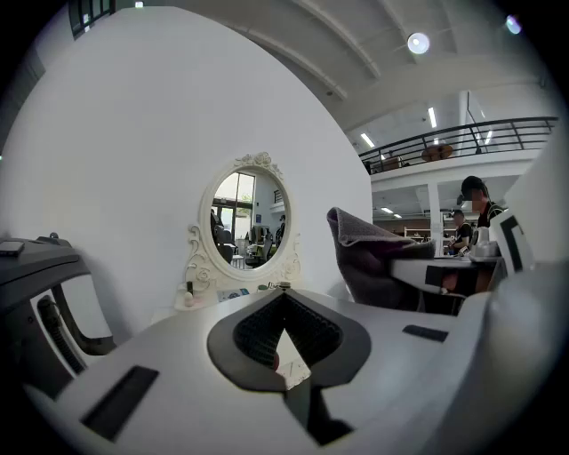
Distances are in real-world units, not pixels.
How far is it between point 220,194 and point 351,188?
1.30 metres

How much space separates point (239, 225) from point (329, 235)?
70.4 cm

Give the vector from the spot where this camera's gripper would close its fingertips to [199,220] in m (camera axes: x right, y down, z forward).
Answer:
(-0.379, -0.076, 0.423)

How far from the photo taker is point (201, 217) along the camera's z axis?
1.761 ft

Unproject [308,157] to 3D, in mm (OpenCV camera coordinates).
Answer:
(181, -513, 935)

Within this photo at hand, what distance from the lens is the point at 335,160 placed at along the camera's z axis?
1.17m

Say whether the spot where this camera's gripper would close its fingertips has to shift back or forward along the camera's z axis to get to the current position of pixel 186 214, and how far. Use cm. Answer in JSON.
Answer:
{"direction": "forward", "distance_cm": 39.3}

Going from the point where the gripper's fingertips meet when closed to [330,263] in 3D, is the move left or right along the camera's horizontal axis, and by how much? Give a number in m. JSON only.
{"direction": "right", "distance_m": 0.377}

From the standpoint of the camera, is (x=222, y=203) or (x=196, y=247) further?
(x=222, y=203)

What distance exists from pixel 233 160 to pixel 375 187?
440.6cm

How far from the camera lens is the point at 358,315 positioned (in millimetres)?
61

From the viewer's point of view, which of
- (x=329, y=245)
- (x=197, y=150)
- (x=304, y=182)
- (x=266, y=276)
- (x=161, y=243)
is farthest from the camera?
(x=329, y=245)

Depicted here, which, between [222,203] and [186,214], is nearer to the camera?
[186,214]

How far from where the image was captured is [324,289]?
3.331 feet

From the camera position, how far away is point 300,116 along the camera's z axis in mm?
916

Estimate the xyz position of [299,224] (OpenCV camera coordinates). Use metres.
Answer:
(0.098, -0.010, 0.854)

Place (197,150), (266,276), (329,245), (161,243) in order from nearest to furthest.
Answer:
(161,243)
(197,150)
(266,276)
(329,245)

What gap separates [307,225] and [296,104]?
103.1 centimetres

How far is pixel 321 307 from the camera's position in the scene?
7.4cm

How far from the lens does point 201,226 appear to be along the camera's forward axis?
536 millimetres

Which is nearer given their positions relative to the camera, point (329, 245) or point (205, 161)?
point (205, 161)

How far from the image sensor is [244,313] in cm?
6.9

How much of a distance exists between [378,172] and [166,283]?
4.98 metres

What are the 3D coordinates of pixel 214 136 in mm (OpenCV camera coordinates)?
(-346, -450, 554)

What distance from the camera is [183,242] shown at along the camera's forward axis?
0.50m

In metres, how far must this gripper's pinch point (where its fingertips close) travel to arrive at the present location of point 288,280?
0.74

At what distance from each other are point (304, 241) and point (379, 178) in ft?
13.35
